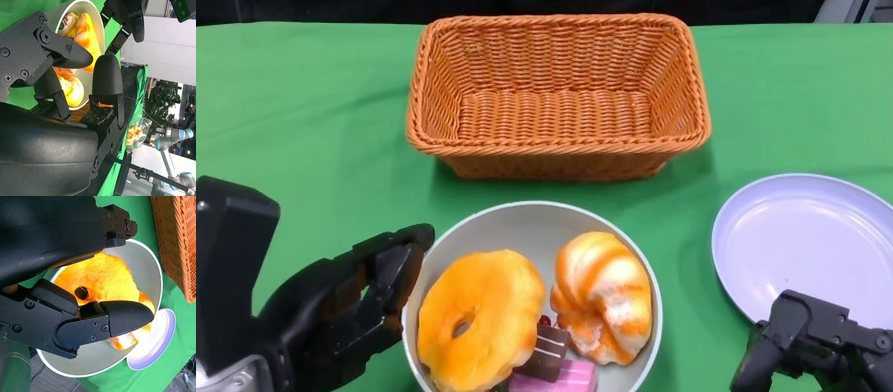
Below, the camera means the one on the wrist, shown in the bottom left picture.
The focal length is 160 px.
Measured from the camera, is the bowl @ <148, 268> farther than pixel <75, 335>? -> Yep.
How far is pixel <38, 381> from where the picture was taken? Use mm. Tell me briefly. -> The camera sees pixel <38, 381> at a depth of 1175 millimeters.
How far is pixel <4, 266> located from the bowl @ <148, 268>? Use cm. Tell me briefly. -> The real-world distance between pixel <4, 266> and the bowl @ <148, 268> is approximately 21.3 centimeters.
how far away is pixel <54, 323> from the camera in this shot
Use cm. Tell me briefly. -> Looking through the camera, pixel <54, 323> is about 10.5 centimeters away.
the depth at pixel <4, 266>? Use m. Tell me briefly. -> Pixel <4, 266> lies at roughly 0.068 meters from the camera.
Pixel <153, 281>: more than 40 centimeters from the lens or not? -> Nope.
